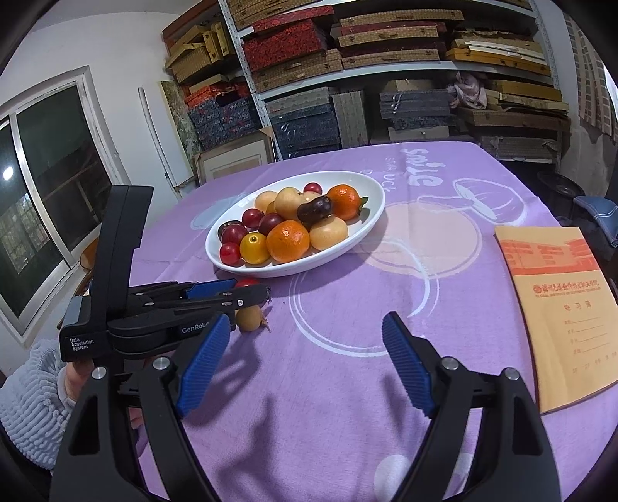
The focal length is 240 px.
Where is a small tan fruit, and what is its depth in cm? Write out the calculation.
Position in the image: (288, 199)
Opposite edges: (283, 217), (294, 188)
Apparent span = √((294 − 283)² + (217 − 188)²) = 31 px
True span ≈ 3.9 cm
Distance = focal length × true span / apparent span = 240 × 3.9 / 31 = 30.2 cm
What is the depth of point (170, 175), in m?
1.40
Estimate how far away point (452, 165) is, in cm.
39.8
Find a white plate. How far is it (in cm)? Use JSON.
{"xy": [365, 185], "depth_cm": 33.5}
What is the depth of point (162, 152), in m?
1.31
